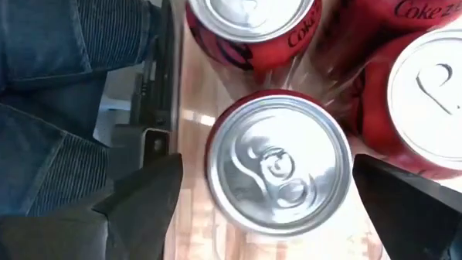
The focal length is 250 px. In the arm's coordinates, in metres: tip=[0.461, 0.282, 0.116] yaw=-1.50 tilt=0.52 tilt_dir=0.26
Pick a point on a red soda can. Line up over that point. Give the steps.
Red soda can: pixel (253, 18)
Where the gripper would land: (268, 164)
Gap right in the picture ≈ -0.004 m
Gap up in the picture ≈ 0.056 m
Picture right, in the arm's axes = (cos(yaw), sin(yaw)) = (cos(-1.50), sin(-1.50)) = (0.071, -0.997)
Picture up, in the arm's axes = (-sin(yaw), cos(yaw)) = (0.997, 0.071)
Move = gap right × picture right + gap up × picture up = -0.004 × (0.071, -0.997) + 0.056 × (0.997, 0.071) = (0.056, 0.008) m
Goal = tip + move = (0.461, 0.282) + (0.056, 0.008) = (0.517, 0.290) m
Distance to move = √(0.056² + 0.008²) = 0.057 m
Already lined up (within 0.02 m)? 0.057 ≥ 0.02, so no
